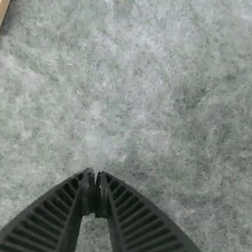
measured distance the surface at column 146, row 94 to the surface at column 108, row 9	4.6 cm
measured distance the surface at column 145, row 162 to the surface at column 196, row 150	2.6 cm
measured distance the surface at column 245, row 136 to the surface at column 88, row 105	8.1 cm
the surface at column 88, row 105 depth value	13.8 cm
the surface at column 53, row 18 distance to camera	14.0 cm
